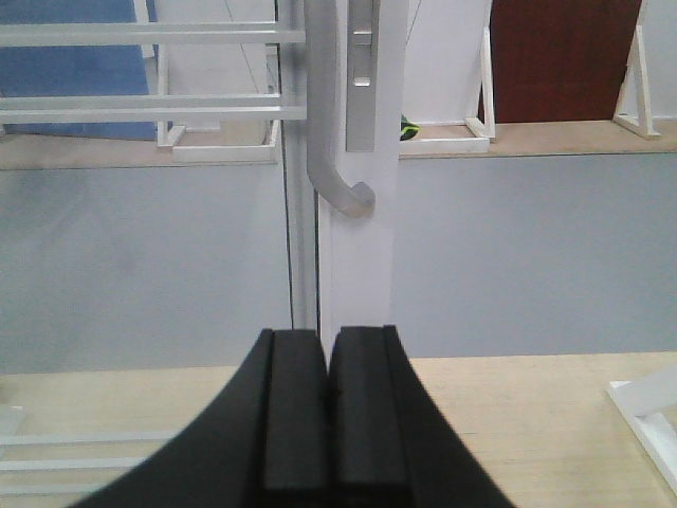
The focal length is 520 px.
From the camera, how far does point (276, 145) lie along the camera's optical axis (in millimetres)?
491

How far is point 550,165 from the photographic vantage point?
2.62m

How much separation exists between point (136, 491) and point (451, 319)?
157.1cm

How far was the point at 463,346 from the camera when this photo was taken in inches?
57.44

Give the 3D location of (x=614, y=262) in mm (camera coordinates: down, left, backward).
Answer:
(112, -996, -1833)

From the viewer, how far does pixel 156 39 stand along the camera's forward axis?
1.486 feet

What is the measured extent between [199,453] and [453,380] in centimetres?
134.3

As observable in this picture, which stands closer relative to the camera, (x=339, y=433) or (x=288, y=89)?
(x=339, y=433)

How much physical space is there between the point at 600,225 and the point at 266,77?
195.9 cm

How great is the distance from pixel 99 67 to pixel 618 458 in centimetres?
122.0

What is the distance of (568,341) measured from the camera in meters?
1.48

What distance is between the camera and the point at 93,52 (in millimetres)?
470

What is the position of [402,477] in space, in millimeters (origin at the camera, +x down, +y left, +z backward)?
(33, -10, -71)

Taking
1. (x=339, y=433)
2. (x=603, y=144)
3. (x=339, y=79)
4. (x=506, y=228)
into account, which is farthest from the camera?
(x=603, y=144)

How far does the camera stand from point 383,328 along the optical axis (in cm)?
11.0

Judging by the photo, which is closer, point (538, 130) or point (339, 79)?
point (339, 79)

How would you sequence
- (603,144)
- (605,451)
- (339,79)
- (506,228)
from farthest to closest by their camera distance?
1. (603,144)
2. (506,228)
3. (605,451)
4. (339,79)

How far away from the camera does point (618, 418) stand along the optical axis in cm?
121.3

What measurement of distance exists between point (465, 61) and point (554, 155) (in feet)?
2.51

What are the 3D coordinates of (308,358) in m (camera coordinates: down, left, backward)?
(0.024, 0.003, -0.101)

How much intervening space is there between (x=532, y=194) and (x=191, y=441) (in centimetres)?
245.8

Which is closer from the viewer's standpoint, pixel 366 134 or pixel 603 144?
pixel 366 134

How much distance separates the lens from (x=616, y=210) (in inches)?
86.14
